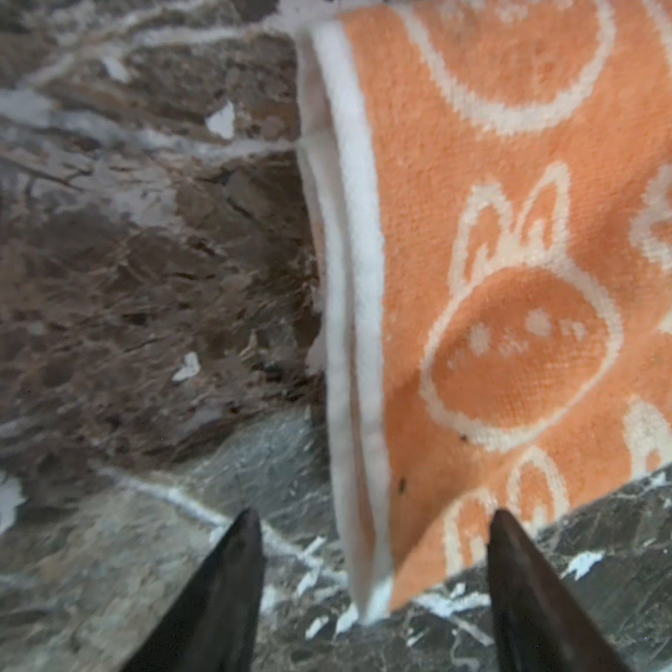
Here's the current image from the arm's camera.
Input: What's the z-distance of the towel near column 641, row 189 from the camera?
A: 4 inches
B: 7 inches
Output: A
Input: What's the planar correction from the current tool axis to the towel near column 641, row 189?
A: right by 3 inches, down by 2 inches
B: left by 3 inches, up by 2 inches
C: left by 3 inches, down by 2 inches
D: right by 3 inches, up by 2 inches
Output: D
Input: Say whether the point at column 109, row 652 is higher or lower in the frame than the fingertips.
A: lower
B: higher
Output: A
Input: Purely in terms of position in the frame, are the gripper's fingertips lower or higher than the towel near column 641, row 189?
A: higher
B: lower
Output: B
